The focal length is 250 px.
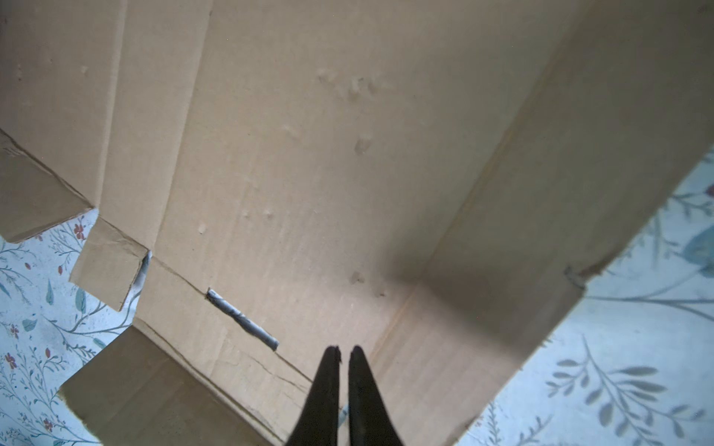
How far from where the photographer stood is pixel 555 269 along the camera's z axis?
0.103m

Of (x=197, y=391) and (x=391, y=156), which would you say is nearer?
(x=391, y=156)

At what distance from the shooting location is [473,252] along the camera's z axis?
111 millimetres

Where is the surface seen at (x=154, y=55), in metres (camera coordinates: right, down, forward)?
(-0.106, -0.085, 0.140)

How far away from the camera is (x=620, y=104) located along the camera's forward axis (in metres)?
0.087

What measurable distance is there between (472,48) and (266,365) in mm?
189

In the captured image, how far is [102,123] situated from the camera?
0.163 meters

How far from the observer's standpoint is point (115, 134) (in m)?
0.161

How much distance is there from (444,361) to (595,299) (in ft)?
0.220

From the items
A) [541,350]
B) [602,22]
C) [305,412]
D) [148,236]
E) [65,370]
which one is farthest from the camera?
[65,370]

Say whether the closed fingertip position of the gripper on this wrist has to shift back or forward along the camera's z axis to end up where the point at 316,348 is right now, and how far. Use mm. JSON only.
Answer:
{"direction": "forward", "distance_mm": 50}

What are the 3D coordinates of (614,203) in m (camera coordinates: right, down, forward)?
(0.101, -0.005, 0.093)

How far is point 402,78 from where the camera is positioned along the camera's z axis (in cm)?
10.5

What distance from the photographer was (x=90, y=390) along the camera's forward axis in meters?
0.165

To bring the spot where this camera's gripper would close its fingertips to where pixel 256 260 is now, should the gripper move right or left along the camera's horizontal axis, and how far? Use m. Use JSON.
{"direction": "left", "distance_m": 0.049}

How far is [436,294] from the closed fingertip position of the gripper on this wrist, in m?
0.054

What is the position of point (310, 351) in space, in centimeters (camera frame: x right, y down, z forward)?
(-1.9, 7.4, 14.6)

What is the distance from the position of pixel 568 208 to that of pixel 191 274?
0.202 metres

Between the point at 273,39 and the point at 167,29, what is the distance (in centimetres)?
6.6

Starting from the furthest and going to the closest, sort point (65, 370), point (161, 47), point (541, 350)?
point (65, 370), point (161, 47), point (541, 350)

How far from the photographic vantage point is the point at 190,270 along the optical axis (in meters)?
0.163

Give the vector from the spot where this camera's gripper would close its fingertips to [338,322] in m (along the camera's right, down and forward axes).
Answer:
(-0.002, 0.004, 0.043)

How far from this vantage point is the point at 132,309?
0.631 ft

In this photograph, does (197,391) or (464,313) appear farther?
(197,391)

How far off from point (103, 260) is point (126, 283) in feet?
0.087

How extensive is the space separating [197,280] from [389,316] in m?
0.124
